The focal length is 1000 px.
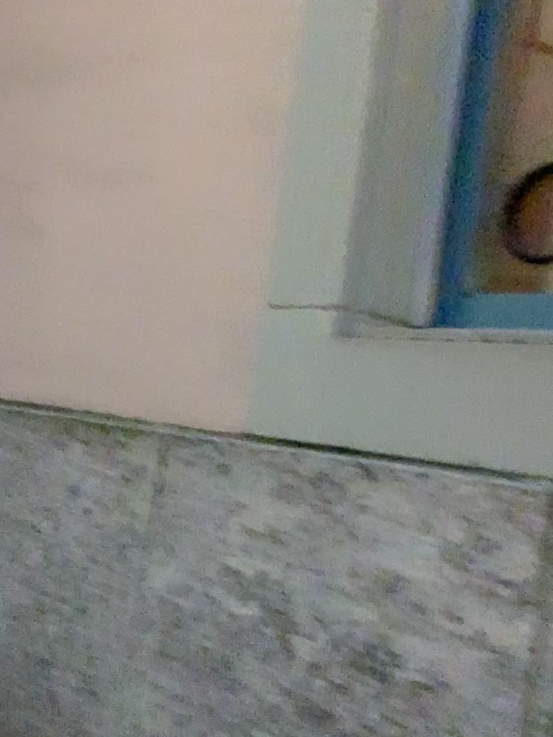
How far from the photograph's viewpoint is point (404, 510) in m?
1.11

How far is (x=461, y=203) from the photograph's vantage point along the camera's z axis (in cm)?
134

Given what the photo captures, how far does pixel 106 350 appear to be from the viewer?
1.58 meters

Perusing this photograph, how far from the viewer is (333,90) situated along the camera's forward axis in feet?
4.31

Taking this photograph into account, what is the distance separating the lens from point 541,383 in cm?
104

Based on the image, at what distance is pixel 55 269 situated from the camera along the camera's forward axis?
1.71 m

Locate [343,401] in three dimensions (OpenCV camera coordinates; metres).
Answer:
(0.08, 0.04, 1.22)

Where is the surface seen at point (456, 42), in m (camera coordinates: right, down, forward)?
(0.24, -0.44, 1.35)

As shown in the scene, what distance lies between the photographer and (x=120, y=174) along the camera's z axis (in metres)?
1.61

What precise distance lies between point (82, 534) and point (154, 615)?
8.0 inches

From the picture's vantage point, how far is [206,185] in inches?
57.6

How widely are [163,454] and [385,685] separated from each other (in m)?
0.48

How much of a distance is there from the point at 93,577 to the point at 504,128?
2.85 feet

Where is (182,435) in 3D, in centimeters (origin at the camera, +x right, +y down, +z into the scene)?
(-13, 9, 140)

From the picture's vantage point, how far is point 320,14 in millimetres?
1343

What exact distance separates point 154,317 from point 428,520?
60 cm

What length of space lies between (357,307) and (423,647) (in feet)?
1.40
